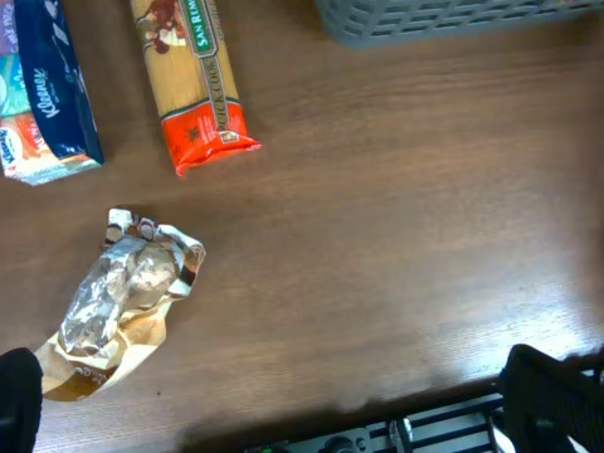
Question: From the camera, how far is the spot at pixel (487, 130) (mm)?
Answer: 461 millimetres

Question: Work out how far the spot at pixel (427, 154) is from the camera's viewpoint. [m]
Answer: 0.452 metres

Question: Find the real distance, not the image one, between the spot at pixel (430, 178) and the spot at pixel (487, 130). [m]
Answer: 0.088 metres

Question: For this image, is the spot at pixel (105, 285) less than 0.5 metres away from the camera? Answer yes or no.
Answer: yes

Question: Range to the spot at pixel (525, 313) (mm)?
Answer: 448 millimetres

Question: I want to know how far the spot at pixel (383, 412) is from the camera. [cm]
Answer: 42.5 centimetres

